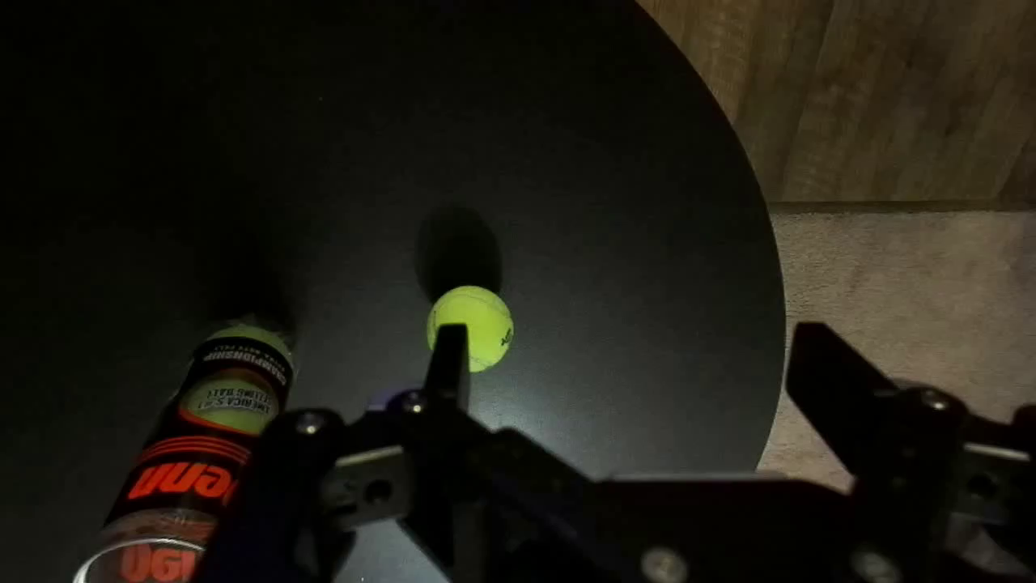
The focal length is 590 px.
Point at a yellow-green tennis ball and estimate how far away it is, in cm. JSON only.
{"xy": [469, 306], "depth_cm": 44.5}
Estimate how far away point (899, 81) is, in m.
1.299
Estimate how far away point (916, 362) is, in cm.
175.3
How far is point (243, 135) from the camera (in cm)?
40.3
